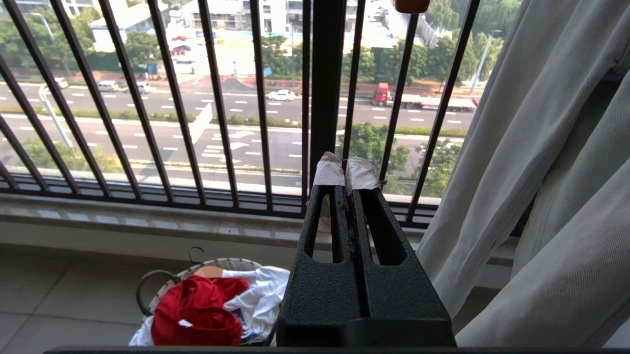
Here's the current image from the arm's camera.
1. What's the depth to the spot at 187,85? Report lengths in mm.
962 millimetres
2. Please tell me the depth of the spot at 55,159 as seen from the camera. Report lengths in mm.
1166 millimetres
3. How far does the spot at 299,73 sit from the spot at 207,103? Report lengths in mm.
305 millimetres
4. Work out how far the spot at 299,73 is from the camera's viewpoint. Report lengths in mm.
924 millimetres
